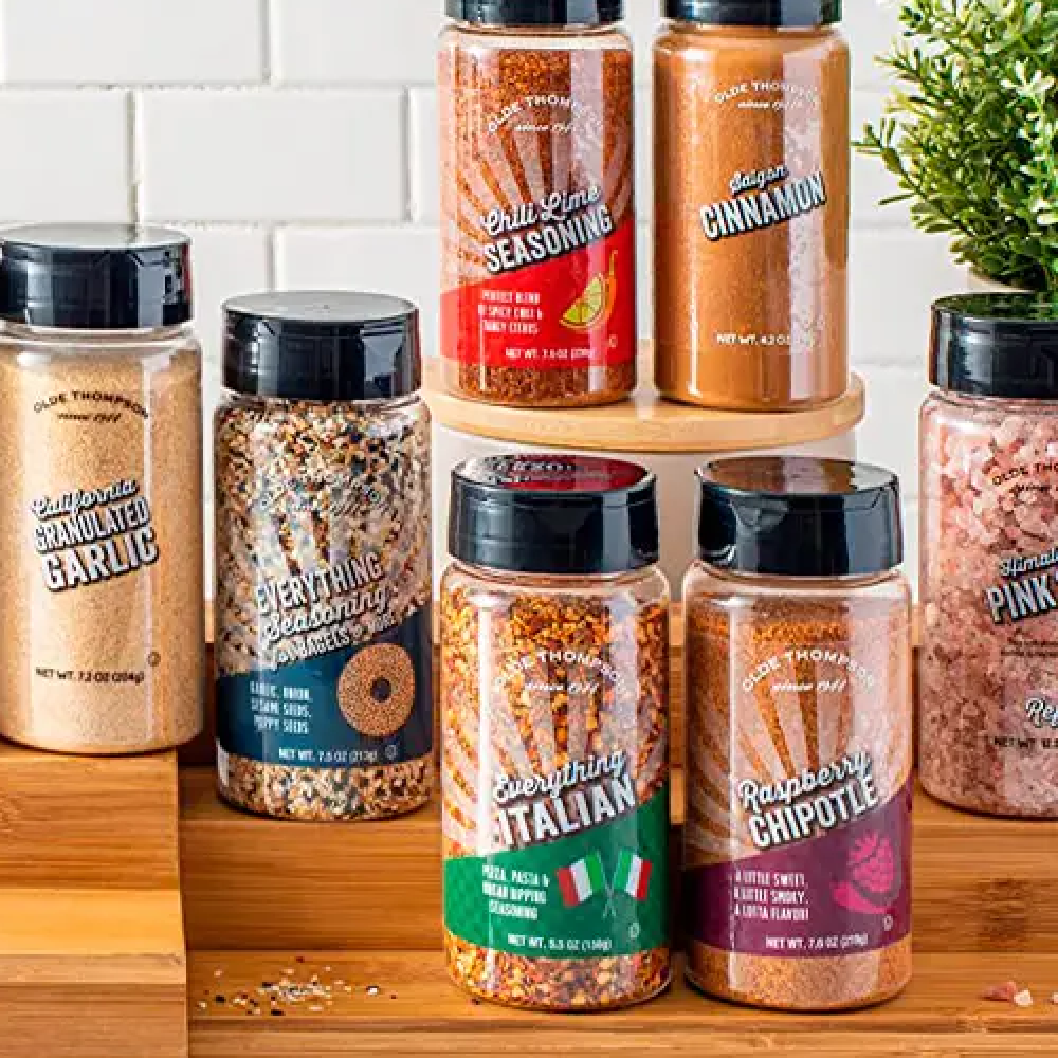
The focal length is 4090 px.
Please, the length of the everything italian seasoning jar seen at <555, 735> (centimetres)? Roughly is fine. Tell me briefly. It comes to about 15 cm.
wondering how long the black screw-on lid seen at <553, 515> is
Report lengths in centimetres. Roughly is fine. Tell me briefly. Best guess, 5 cm.
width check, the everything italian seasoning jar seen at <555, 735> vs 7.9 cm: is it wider no
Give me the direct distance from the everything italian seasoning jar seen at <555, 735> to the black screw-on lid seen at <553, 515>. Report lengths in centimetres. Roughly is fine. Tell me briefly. That's roughly 6 cm.
